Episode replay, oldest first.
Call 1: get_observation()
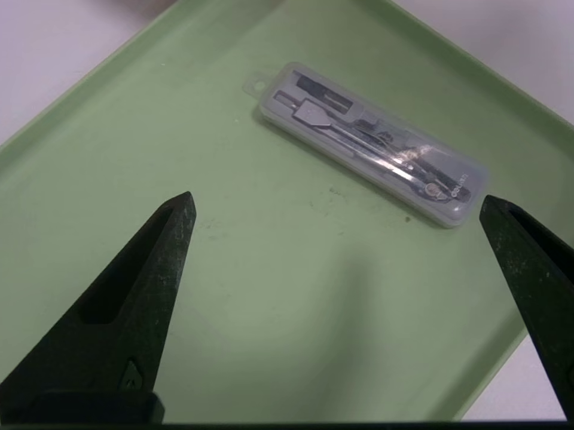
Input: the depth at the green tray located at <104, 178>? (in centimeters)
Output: 22.5 centimetres
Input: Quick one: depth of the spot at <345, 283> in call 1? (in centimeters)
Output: 19.4 centimetres
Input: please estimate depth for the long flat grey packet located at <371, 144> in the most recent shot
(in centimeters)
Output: 20.2 centimetres
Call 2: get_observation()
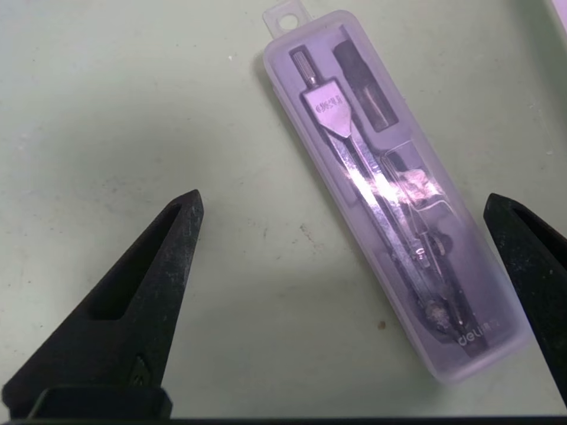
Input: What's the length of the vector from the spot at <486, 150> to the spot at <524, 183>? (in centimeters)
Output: 1.8 centimetres
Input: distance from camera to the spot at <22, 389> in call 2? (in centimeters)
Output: 6.4 centimetres
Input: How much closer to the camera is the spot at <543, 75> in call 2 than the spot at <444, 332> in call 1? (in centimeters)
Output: 4.6 centimetres
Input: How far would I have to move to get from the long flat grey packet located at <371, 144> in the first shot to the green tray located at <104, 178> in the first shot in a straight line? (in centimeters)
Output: 15.1 centimetres
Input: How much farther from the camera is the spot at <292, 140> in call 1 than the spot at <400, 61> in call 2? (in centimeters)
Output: 7.9 centimetres
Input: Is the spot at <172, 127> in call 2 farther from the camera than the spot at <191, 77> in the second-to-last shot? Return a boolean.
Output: False
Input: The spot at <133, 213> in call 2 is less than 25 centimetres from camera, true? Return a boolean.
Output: True
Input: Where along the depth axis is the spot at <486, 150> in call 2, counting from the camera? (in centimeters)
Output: 13.4 centimetres
